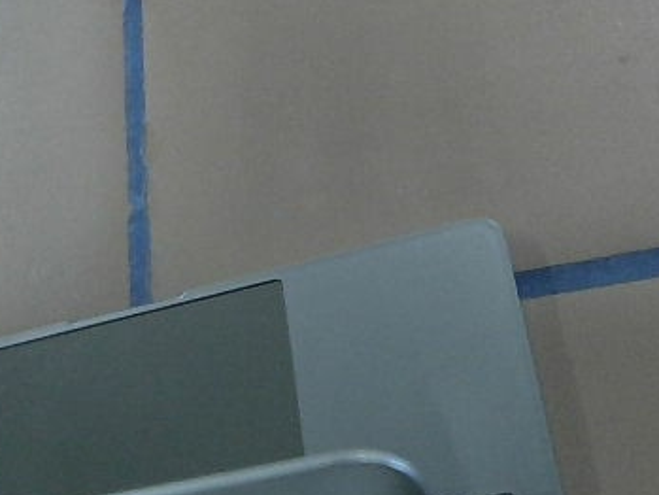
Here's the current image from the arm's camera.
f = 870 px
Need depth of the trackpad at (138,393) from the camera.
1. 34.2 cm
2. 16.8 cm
1

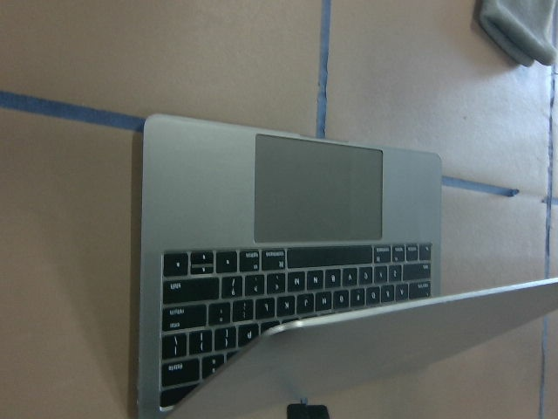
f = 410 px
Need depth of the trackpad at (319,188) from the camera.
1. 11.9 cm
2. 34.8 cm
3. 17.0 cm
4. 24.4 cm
2

